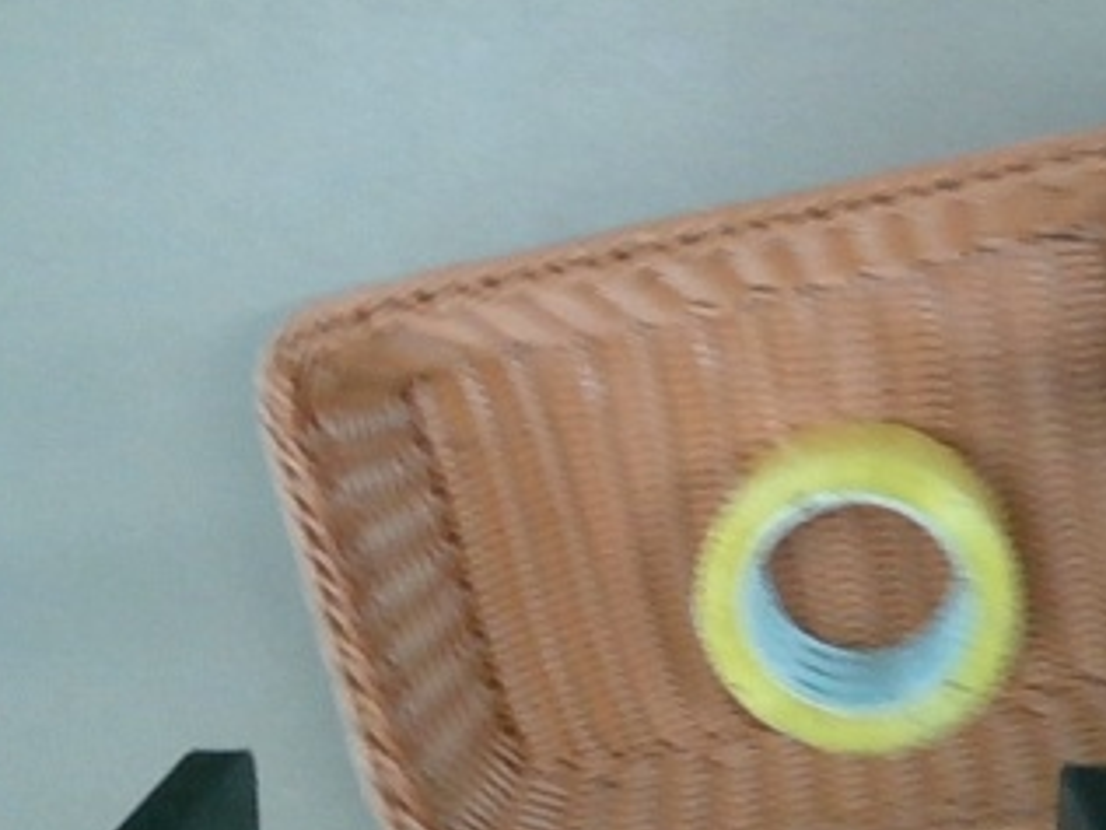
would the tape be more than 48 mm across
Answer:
yes
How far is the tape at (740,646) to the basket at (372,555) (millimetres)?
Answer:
~142 mm
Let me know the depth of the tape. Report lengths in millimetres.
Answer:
~490 mm
